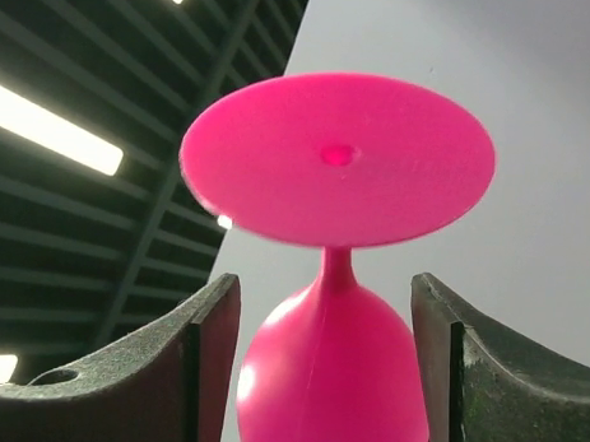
Prompt: Quick check: how far is pixel (588, 347) from pixel (301, 426)? (in inches)
Response: 21.6 in

Prompt: If I'm looking through this camera, how far away is pixel (171, 256)? (in inches)
Response: 115.2 in

Prompt: Which object has the greater depth, pixel (235, 181) or pixel (152, 362)?
Response: pixel (235, 181)

Prompt: Answer this for the image: pixel (479, 91) closer to the camera than pixel (393, 107)? (yes/no)
Response: no

Prompt: Distance of pixel (588, 347) from the lens? (in inches)
Response: 22.5 in

Prompt: Looking at this photo, what's the depth of pixel (301, 426)? (in inches)
Response: 6.3 in

